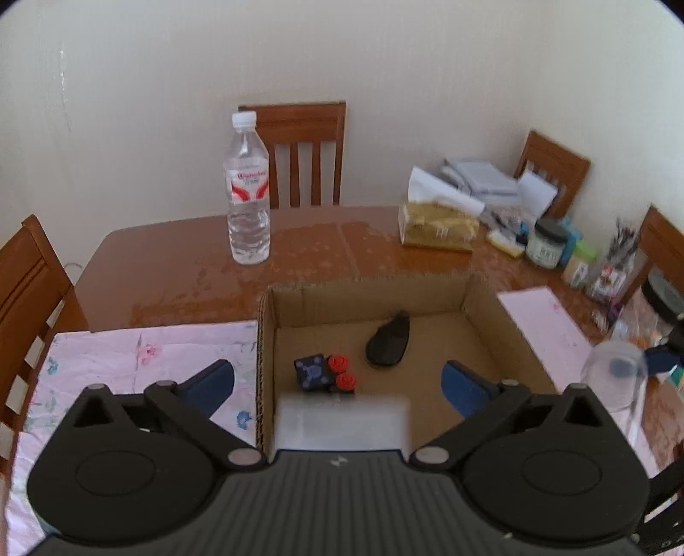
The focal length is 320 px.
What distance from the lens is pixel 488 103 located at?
113.2cm

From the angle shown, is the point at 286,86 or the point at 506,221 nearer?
the point at 506,221

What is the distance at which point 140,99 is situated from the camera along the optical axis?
0.846 m

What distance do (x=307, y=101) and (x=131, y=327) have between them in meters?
1.010

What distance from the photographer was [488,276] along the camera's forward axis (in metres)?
0.478

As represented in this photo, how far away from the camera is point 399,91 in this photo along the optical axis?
1061 millimetres

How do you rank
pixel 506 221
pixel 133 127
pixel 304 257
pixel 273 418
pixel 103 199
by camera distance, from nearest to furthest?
pixel 273 418 < pixel 304 257 < pixel 506 221 < pixel 133 127 < pixel 103 199

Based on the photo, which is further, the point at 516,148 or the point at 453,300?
the point at 516,148

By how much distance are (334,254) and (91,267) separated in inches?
17.39

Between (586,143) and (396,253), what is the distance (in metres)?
1.125

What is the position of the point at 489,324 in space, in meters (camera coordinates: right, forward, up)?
(0.173, 0.334, -0.042)

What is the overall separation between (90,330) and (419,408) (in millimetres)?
431

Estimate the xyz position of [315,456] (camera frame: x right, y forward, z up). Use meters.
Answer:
(-0.005, 0.060, -0.035)

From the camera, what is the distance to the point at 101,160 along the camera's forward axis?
0.932 meters

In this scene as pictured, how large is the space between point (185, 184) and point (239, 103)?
0.383 metres

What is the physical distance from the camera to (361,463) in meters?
0.058

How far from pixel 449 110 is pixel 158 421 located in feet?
4.667

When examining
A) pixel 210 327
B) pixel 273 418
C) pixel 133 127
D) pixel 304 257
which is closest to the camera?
pixel 273 418

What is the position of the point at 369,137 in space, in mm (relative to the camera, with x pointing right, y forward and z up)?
(123, 1168, 601)

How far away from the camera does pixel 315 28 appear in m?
0.844

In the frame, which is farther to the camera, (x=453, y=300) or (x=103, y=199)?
(x=103, y=199)

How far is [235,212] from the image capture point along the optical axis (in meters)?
0.414

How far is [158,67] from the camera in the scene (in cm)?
79.3
